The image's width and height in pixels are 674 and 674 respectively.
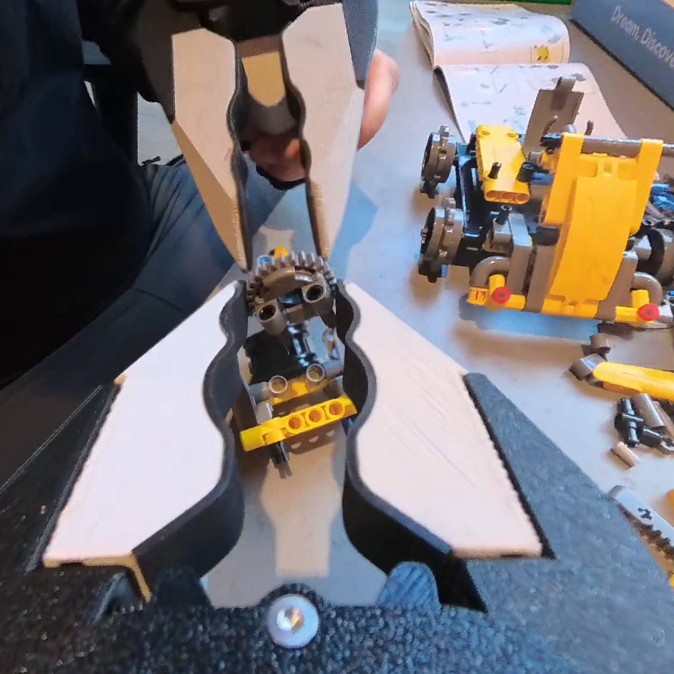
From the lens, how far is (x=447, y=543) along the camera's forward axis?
0.066m

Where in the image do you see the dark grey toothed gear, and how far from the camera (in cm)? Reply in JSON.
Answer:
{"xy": [291, 277], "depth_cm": 13.2}

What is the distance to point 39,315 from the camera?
1.010 feet

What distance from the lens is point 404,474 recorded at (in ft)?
0.248

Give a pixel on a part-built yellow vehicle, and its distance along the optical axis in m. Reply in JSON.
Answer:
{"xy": [561, 231], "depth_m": 0.212}

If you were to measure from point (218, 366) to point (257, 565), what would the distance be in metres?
0.101

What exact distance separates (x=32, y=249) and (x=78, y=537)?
298 mm

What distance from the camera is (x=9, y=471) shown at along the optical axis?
0.254m

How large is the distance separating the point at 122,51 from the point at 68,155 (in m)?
0.119

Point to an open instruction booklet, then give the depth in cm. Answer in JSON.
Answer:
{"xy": [497, 50], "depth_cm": 43.9}

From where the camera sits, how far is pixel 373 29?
169 millimetres

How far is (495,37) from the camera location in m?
0.444

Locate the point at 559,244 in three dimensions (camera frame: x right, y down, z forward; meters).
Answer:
(0.098, -0.042, 0.212)

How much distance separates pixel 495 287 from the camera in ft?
0.733

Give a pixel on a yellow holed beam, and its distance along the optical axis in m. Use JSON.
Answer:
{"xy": [299, 420], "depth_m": 0.168}

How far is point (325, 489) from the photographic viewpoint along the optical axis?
0.598 ft

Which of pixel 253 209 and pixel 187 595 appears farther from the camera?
pixel 253 209

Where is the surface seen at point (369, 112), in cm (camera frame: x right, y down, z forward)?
(1.4, -10.1, 20.4)
